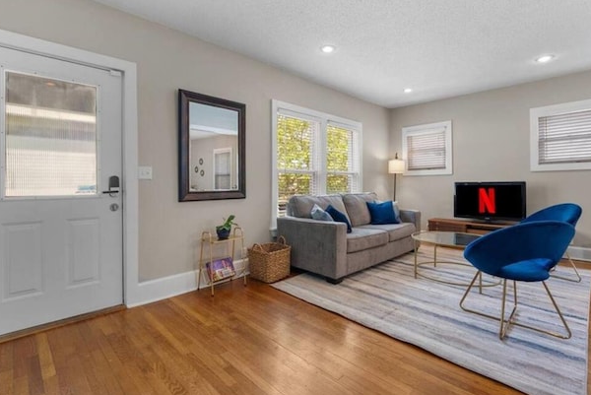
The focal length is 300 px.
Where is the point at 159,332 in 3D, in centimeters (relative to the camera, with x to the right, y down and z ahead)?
(-95, 94, 210)

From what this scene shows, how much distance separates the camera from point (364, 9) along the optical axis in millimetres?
2405

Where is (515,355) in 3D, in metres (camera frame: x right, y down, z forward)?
(1.31, 0.94, 1.75)

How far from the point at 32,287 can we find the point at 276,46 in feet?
9.63

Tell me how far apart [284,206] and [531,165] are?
3627 millimetres

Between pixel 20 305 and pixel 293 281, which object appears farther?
pixel 293 281

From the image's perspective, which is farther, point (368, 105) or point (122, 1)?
point (368, 105)

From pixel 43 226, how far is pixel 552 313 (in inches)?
152

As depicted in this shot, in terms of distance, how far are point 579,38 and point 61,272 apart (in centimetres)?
513

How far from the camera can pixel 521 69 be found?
12.1 ft

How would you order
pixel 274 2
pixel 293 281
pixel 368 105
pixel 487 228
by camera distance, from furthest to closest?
pixel 368 105 → pixel 487 228 → pixel 293 281 → pixel 274 2

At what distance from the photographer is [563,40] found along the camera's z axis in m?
2.94

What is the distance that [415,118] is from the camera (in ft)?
17.8

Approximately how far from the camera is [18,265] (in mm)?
2087

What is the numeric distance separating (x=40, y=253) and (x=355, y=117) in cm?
434

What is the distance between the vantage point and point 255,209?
3.49 meters

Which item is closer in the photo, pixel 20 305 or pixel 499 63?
pixel 20 305

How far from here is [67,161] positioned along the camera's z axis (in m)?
2.28

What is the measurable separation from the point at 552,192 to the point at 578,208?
189 cm

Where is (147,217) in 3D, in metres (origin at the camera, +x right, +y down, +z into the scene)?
(-1.31, 0.17, 2.64)

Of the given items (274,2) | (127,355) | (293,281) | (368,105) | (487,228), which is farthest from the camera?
(368,105)

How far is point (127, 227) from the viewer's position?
252 centimetres

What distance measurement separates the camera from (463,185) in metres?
4.66
